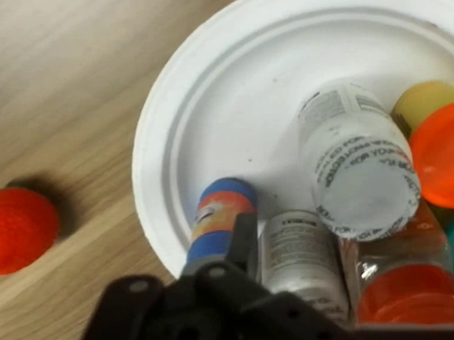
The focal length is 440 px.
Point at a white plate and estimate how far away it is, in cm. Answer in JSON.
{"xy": [369, 27], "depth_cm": 20.4}
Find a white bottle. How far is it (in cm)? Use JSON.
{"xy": [353, 144], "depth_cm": 16.7}
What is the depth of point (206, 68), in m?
0.204
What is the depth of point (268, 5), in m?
0.192
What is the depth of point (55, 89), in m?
0.223
